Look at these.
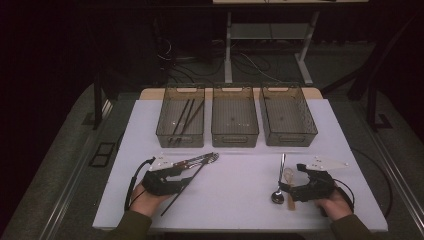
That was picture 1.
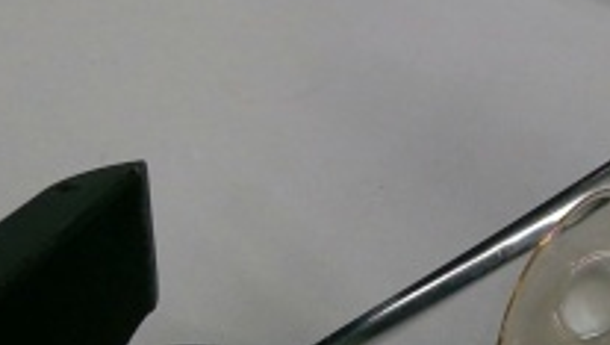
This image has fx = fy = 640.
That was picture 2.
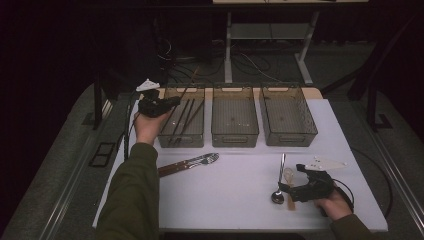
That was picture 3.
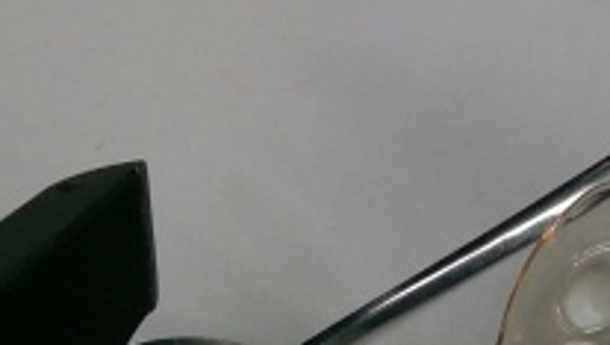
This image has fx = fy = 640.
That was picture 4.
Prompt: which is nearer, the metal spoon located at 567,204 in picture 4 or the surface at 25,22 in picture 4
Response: the metal spoon located at 567,204 in picture 4

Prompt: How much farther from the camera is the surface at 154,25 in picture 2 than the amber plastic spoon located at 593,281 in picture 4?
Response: 8.5cm

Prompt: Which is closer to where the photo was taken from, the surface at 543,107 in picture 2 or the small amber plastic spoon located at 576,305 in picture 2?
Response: the small amber plastic spoon located at 576,305 in picture 2

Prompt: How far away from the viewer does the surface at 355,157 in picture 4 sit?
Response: 15.5cm

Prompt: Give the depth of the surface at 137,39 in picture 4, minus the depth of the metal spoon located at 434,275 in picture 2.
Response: 6.1cm

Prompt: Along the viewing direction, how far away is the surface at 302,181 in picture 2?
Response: 15.9cm

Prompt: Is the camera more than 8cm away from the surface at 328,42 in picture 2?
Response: yes

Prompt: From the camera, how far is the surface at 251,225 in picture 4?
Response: 15.1cm

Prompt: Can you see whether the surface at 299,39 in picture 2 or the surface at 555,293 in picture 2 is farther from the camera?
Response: the surface at 299,39 in picture 2

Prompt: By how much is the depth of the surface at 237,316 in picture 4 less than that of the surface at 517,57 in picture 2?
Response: 2.6cm

